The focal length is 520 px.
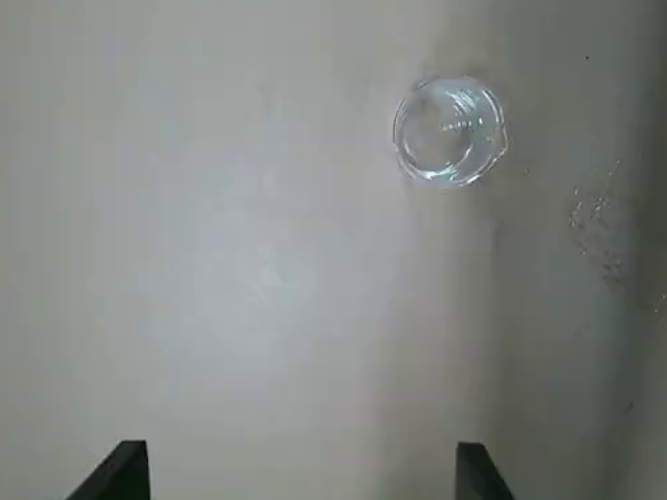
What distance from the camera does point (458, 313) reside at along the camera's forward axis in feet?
1.955

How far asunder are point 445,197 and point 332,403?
0.281m

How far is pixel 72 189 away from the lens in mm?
599

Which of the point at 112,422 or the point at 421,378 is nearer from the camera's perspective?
the point at 421,378

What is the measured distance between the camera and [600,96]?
1.764ft

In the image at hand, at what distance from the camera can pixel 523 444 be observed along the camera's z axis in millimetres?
624

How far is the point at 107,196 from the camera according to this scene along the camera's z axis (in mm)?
597

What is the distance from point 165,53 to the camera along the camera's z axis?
0.560m

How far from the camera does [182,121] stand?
22.59 inches

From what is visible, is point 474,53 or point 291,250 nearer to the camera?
point 474,53

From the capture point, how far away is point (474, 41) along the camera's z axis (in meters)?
0.536

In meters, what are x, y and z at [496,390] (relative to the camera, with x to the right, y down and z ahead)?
(0.194, 0.167, 0.613)

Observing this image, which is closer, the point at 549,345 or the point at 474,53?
the point at 474,53

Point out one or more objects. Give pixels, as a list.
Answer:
- beaker (450,132)

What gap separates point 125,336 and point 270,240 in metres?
0.219

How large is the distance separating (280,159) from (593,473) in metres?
0.534

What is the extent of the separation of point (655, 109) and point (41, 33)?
2.118ft

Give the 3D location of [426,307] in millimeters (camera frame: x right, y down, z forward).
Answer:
(107, 67, 598)
